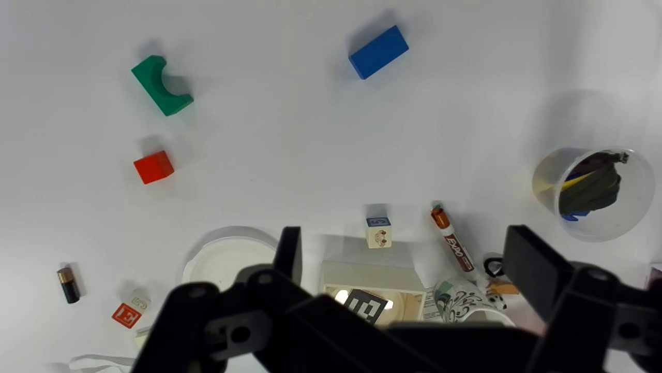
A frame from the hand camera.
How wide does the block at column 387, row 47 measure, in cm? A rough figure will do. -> roughly 3 cm
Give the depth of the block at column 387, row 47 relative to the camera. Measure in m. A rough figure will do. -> roughly 0.43 m
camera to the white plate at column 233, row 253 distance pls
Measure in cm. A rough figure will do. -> roughly 51 cm
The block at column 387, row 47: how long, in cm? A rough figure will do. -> roughly 6 cm
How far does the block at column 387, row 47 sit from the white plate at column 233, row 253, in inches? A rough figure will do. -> roughly 13 in
